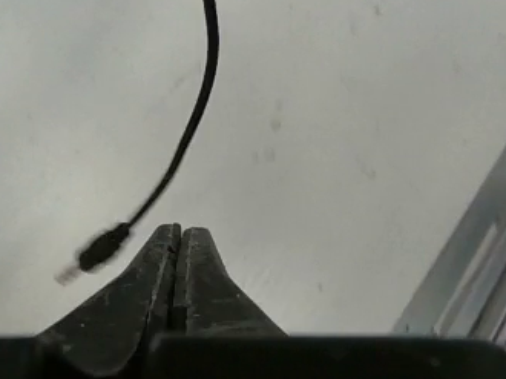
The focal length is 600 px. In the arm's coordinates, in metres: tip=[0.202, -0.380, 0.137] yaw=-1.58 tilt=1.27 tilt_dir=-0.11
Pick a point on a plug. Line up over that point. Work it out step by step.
Plug: pixel (98, 250)
Going straight down, the gripper lands at: (109, 307)
Gap right in the image: about -0.006 m
Gap up in the image: about 0.023 m
Image right, in the arm's axes = (cos(yaw), sin(yaw)) = (cos(-1.58), sin(-1.58)) = (-0.009, -1.000)
Image up, in the arm's axes = (-sin(yaw), cos(yaw)) = (1.000, -0.009)
Move = gap right * image right + gap up * image up = -0.006 * (-0.009, -1.000) + 0.023 * (1.000, -0.009) = (0.023, 0.006) m
New position = tip + move = (0.202, -0.380) + (0.023, 0.006) = (0.225, -0.374) m
Length of the move = sqrt(0.023^2 + 0.006^2) = 0.024 m
Lined up already (within 0.02 m)? 0.024 >= 0.02, so no
